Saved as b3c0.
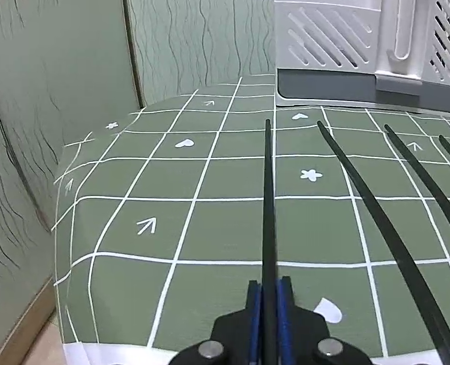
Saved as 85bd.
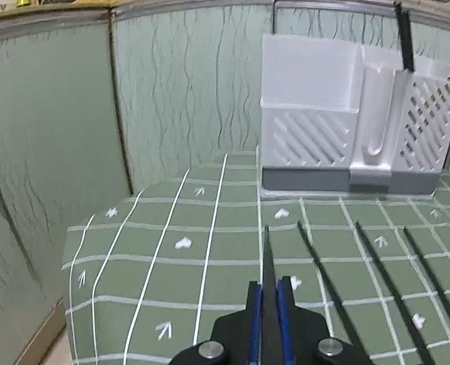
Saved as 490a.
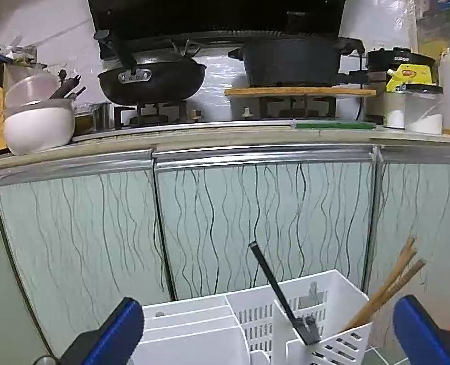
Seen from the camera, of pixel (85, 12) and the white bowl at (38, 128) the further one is pixel (85, 12).
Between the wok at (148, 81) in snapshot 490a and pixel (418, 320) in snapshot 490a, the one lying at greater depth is the wok at (148, 81) in snapshot 490a.
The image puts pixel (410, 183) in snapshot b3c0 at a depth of 179 mm.
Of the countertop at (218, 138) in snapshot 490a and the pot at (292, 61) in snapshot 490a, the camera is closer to the countertop.
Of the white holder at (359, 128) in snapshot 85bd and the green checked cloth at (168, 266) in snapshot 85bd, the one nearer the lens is the green checked cloth.
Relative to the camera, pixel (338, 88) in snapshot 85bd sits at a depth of 301 mm.
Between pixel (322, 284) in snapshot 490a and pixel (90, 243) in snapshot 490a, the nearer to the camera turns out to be pixel (322, 284) in snapshot 490a.
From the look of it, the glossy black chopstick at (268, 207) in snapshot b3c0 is 175 mm from the camera.
